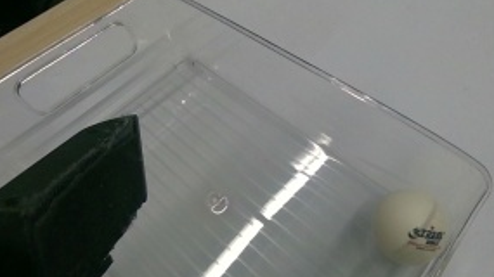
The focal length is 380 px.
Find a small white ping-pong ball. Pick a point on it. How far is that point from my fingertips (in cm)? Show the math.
Where the fingertips would meet: pixel (326, 129), depth ≈ 11.4 cm
Small white ping-pong ball: pixel (409, 227), depth ≈ 19.1 cm
Ahead = object depth - fingertip depth = 19.1 - 11.4 = 7.7 cm
Right of the fingertips ≈ 4.9 cm
Down from the fingertips ≈ 5.5 cm
Distance = √(ahead² + right² + down²) = √(7.7² + 4.9² + 5.5²) = 10.7 cm
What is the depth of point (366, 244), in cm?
23.0
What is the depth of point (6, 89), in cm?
33.5
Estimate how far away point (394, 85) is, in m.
0.305
